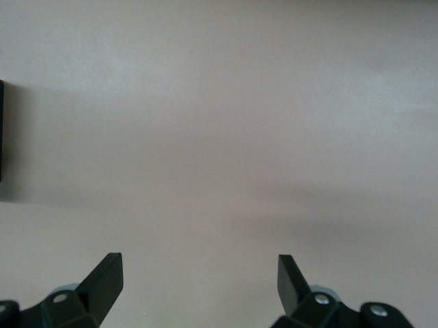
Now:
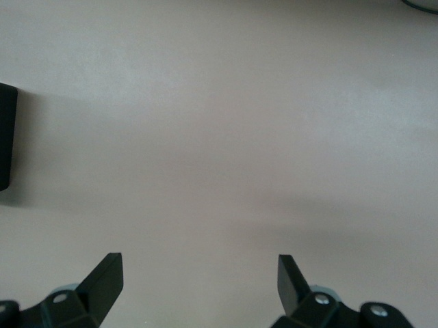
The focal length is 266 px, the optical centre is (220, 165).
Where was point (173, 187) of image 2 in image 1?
[167, 178]
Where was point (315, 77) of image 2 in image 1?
[309, 61]
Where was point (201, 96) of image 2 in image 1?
[192, 83]
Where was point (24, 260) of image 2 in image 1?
[21, 254]
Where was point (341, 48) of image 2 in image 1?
[335, 30]
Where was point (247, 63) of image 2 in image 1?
[238, 48]
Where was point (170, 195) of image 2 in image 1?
[163, 186]
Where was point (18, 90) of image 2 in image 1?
[4, 83]
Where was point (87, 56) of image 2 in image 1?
[73, 45]
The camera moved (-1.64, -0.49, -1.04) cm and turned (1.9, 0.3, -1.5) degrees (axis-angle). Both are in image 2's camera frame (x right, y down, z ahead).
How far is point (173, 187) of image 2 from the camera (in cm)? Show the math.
Match in image 1: (167, 178)
Lens distortion: small
Without the rotation = (167, 178) rotated by (-1.9, -0.3, 1.5) degrees = (165, 185)
Disparity in x = 165 - 173 = -8 px, too small to triangulate
Depth: about 58.4 cm
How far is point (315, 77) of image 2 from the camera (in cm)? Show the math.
Match in image 1: (309, 61)
Lens distortion: small
Without the rotation = (309, 61) rotated by (-1.9, -0.3, 1.5) degrees = (309, 74)
Disparity in x = 309 - 315 = -6 px, too small to triangulate
Depth: about 55.5 cm
